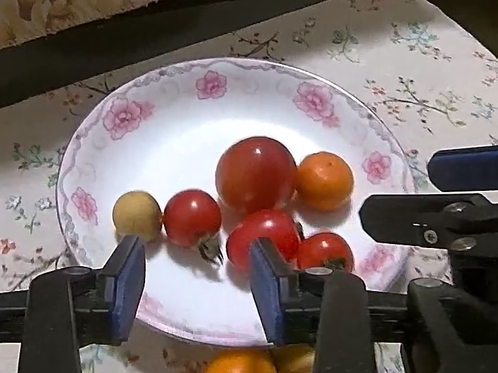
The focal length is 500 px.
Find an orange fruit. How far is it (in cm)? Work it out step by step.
Pixel: (322, 180)
Edge pixels: (324, 152), (324, 210)
Size in pixels = 210 - 152 = 58 px
Actual size ~ 3.1 cm
Depth = focal length * actual size / size in pixels = 500 * 3.1 / 58 = 26.7 cm
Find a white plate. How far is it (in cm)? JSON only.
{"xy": [158, 137], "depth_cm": 29.9}
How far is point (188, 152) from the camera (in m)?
0.295
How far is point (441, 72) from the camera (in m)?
0.364
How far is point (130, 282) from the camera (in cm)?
12.5
